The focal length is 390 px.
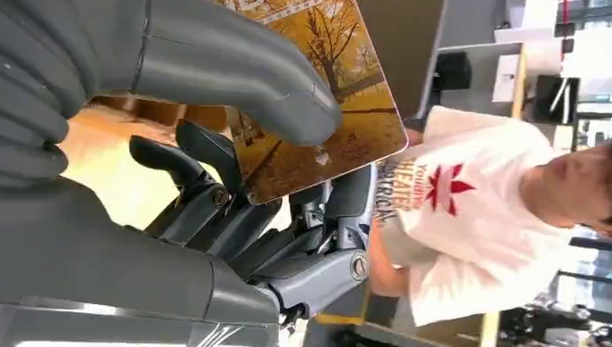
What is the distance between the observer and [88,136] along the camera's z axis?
34.5 centimetres

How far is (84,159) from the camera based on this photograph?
0.342 meters

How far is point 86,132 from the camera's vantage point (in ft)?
1.124

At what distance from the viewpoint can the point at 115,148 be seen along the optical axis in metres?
0.362

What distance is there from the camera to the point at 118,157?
365mm

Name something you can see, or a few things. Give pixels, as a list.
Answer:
- card [317,78]

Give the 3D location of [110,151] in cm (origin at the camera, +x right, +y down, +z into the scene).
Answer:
(-17.6, -2.0, 35.9)

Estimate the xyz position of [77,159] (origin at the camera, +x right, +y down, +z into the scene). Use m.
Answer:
(-0.192, -0.012, 0.338)

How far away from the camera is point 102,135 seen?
1.156ft

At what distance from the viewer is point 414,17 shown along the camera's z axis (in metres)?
0.320

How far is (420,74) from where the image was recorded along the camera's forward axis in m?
0.287
